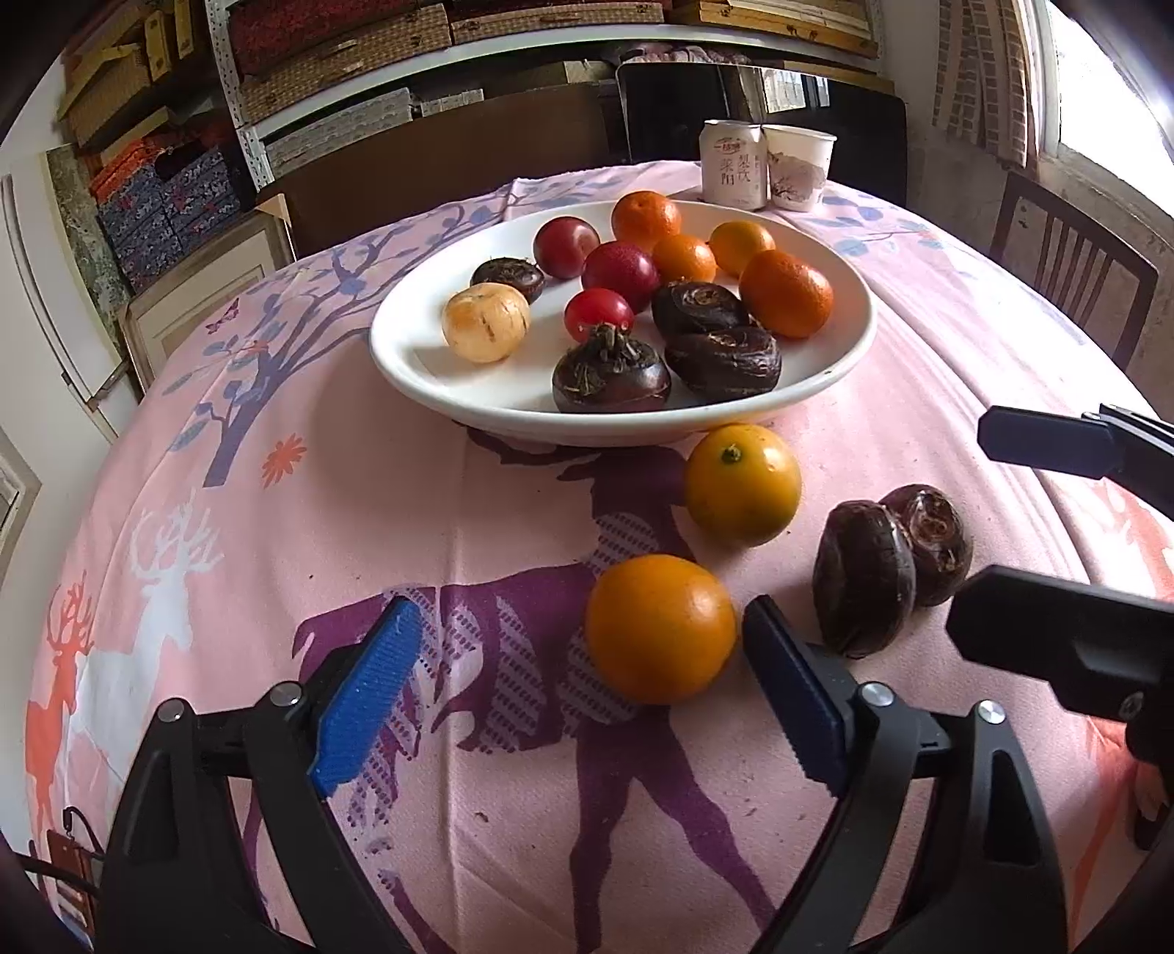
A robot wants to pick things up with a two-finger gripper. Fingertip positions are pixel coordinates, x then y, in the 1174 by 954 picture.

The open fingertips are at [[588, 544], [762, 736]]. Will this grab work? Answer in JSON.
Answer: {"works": true}

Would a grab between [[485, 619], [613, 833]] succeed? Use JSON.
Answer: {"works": false, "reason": "misses"}

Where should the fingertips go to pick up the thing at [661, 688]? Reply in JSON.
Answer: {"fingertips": [[550, 637], [766, 645]]}

